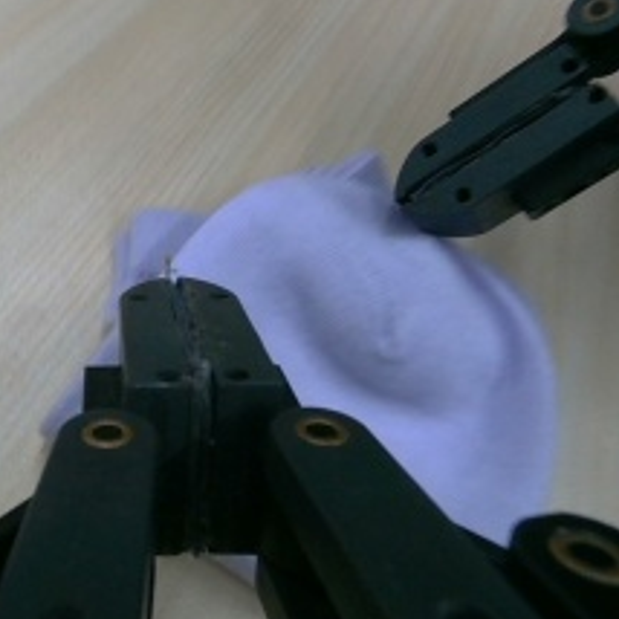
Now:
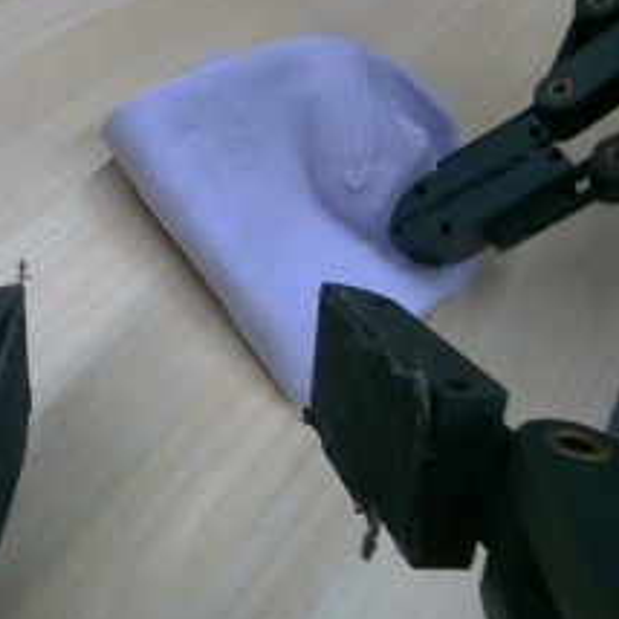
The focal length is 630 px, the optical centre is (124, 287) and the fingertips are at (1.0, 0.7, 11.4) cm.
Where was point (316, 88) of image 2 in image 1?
[290, 252]
